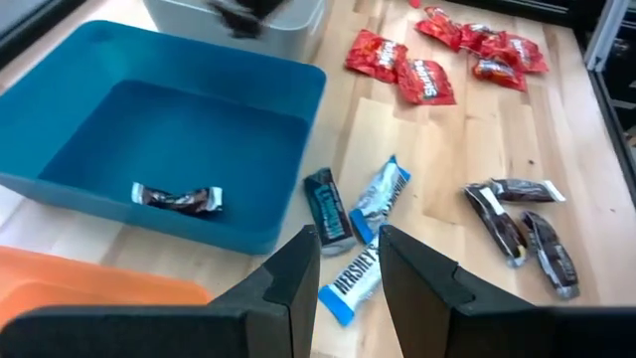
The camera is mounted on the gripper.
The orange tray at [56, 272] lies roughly 21.3 cm from the fingertips.
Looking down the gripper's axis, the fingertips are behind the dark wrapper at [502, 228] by 17.6 cm.
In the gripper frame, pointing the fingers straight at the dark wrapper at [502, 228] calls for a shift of 16.2 cm right and 9.0 cm down.
